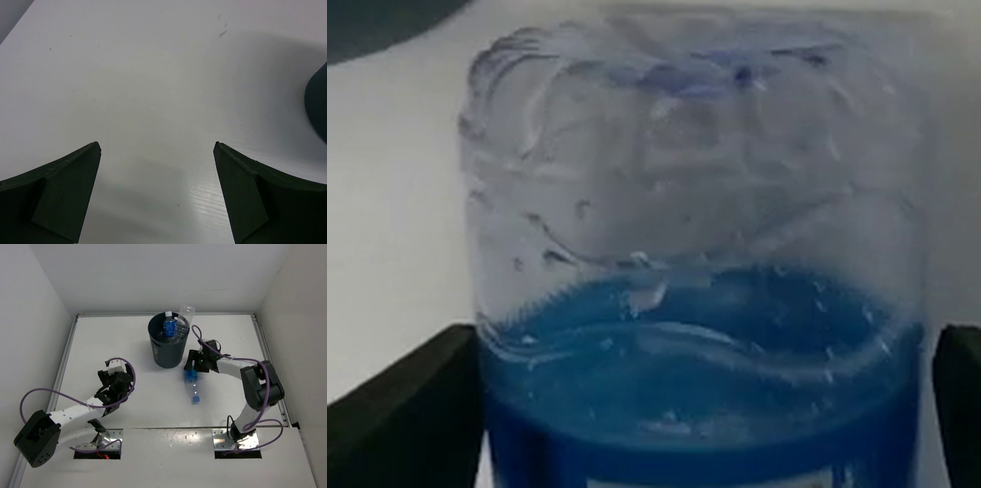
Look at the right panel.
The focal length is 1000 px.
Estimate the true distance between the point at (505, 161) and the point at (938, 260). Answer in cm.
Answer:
Close to 6.9cm.
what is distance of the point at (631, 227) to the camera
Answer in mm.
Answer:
Depth: 130mm.
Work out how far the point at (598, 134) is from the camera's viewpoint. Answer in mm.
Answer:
About 131mm.
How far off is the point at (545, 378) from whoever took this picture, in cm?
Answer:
I'd estimate 13.0cm.
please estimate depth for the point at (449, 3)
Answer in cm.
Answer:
Roughly 17.8cm.
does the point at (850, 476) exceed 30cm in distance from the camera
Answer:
no
